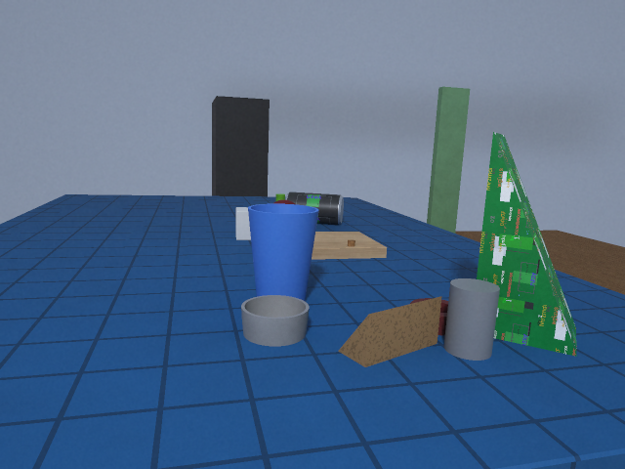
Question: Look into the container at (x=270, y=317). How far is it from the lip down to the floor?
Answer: 2 cm

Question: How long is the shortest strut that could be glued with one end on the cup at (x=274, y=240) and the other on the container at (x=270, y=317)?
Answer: 3 cm

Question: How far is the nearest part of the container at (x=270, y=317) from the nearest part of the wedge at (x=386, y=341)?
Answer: 4 cm

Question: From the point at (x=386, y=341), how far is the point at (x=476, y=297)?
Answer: 8 cm

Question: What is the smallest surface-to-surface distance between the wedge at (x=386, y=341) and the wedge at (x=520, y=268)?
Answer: 5 cm

